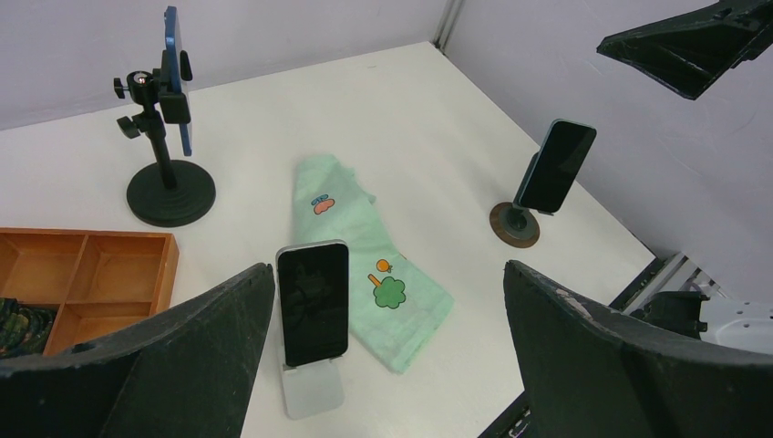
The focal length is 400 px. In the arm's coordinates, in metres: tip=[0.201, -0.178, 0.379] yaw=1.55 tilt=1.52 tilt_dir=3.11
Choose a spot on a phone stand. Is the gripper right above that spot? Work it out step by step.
Phone stand: pixel (313, 387)
Spot straight below the gripper: (314, 427)
Offset right in the picture ≈ -0.007 m
Offset up in the picture ≈ 0.043 m
Picture right, in the arm's axes = (cos(yaw), sin(yaw)) = (cos(1.55), sin(1.55)) = (0.021, 1.000)
Picture up, in the arm's axes = (-sin(yaw), cos(yaw)) = (-1.000, 0.021)
Move = offset right * picture right + offset up * picture up = -0.007 * (0.021, 1.000) + 0.043 * (-1.000, 0.021) = (-0.043, -0.006) m
Target = tip + move = (0.201, -0.178) + (-0.043, -0.006) = (0.158, -0.184) m
Length of the move = sqrt((-0.043)^2 + (-0.006)^2) = 0.043 m
Lined up (within 0.02 m)? 0.043 >= 0.02, so no
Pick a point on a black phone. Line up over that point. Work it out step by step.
Black phone: pixel (313, 265)
Spot straight below the gripper: (314, 427)
Offset right in the picture ≈ -0.026 m
Offset up in the picture ≈ 0.116 m
Picture right, in the arm's axes = (cos(yaw), sin(yaw)) = (cos(1.55), sin(1.55)) = (0.021, 1.000)
Picture up, in the arm's axes = (-sin(yaw), cos(yaw)) = (-1.000, 0.021)
Move = offset right * picture right + offset up * picture up = -0.026 * (0.021, 1.000) + 0.116 * (-1.000, 0.021) = (-0.117, -0.024) m
Target = tip + move = (0.201, -0.178) + (-0.117, -0.024) = (0.084, -0.202) m
Length of the move = sqrt((-0.117)^2 + (-0.024)^2) = 0.119 m
Lined up to begin with (within 0.02 m)? 0.119 >= 0.02, so no
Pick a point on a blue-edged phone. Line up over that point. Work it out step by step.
Blue-edged phone: pixel (172, 41)
Spot straight below the gripper: (314, 427)
Offset right in the picture ≈ -0.179 m
Offset up in the picture ≈ 0.269 m
Picture right, in the arm's axes = (cos(yaw), sin(yaw)) = (cos(1.55), sin(1.55)) = (0.021, 1.000)
Picture up, in the arm's axes = (-sin(yaw), cos(yaw)) = (-1.000, 0.021)
Move = offset right * picture right + offset up * picture up = -0.179 * (0.021, 1.000) + 0.269 * (-1.000, 0.021) = (-0.273, -0.173) m
Target = tip + move = (0.201, -0.178) + (-0.273, -0.173) = (-0.072, -0.351) m
Length of the move = sqrt((-0.273)^2 + (-0.173)^2) = 0.323 m
Lined up to begin with (within 0.02 m)? 0.323 >= 0.02, so no
